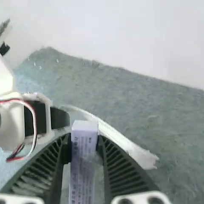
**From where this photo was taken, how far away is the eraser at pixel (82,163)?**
About 12.8 cm

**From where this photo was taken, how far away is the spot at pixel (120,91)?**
About 56.6 cm

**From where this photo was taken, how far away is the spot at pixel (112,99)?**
About 54.5 cm

